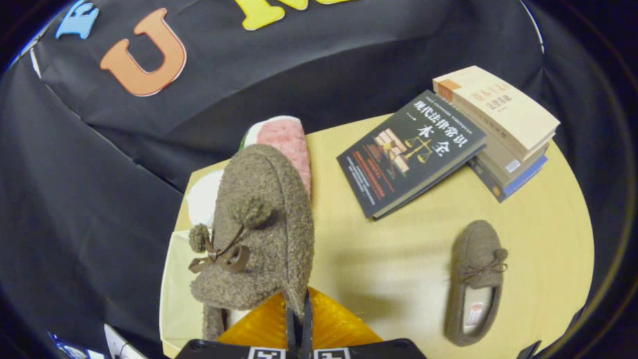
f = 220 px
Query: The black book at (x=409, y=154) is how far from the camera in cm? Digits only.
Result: 37.1
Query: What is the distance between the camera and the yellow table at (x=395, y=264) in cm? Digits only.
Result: 33.9
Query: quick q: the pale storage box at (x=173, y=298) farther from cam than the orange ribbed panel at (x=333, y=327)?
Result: Yes.
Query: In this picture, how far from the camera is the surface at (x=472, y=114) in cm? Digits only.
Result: 31.1
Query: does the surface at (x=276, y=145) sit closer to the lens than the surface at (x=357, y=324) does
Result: No.
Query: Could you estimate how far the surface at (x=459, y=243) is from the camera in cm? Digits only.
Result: 28.0
